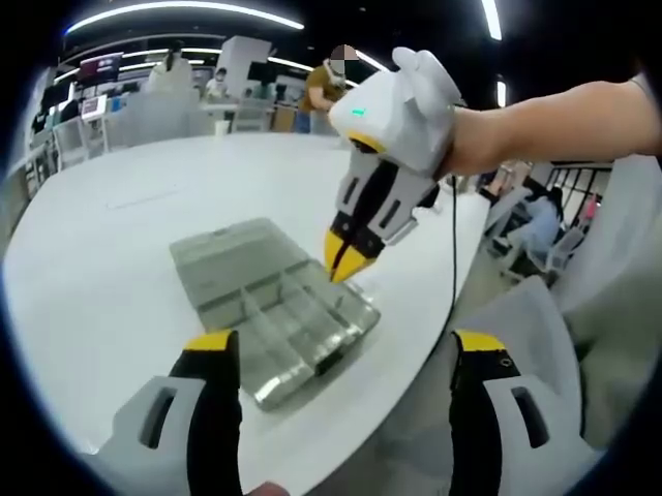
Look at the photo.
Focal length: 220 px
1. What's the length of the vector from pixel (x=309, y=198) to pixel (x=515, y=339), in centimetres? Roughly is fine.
50 centimetres
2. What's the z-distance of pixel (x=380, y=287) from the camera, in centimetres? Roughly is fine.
34 centimetres
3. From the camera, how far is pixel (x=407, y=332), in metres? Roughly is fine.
0.28 metres
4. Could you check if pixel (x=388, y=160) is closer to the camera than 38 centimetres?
yes
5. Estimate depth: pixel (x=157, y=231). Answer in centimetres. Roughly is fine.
29 centimetres
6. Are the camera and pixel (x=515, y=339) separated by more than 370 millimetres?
no
